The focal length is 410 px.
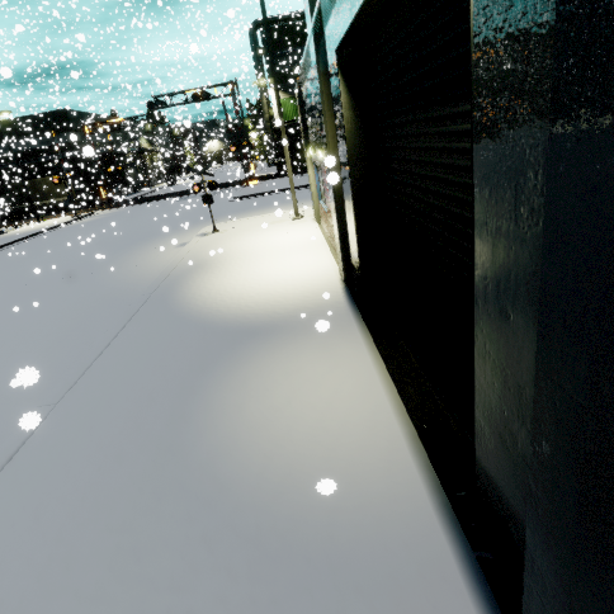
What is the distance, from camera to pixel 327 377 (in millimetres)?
5730

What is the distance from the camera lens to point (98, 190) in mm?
50288

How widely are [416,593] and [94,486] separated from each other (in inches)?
136

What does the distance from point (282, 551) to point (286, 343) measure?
3795 mm

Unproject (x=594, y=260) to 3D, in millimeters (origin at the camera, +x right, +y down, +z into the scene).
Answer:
(887, -144, 1289)

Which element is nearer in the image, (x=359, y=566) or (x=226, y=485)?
(x=359, y=566)

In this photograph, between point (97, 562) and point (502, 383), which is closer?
point (502, 383)

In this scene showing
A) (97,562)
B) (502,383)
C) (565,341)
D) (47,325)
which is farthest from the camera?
(47,325)

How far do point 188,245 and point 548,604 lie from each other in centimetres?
1573

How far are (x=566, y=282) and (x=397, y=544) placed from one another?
108 inches

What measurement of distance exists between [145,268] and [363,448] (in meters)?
12.8

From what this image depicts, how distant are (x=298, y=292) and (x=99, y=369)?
430 cm

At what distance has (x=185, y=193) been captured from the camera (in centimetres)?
4080

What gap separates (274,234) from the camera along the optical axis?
15.6m

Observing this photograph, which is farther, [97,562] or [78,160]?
[78,160]

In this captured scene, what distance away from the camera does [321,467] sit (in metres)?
4.21

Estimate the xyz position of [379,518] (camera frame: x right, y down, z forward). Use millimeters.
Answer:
(623, 1829, 3564)

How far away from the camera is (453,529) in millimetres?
3377

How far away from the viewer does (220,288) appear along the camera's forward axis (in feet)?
33.8

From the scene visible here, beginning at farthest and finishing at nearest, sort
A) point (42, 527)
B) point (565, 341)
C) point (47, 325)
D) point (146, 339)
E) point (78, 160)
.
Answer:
point (78, 160) → point (47, 325) → point (146, 339) → point (42, 527) → point (565, 341)

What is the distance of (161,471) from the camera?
4.47 metres

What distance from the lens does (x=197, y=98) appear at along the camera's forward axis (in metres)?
35.6

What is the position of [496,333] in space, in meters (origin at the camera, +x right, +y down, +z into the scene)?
(1.15, 0.16, 2.52)
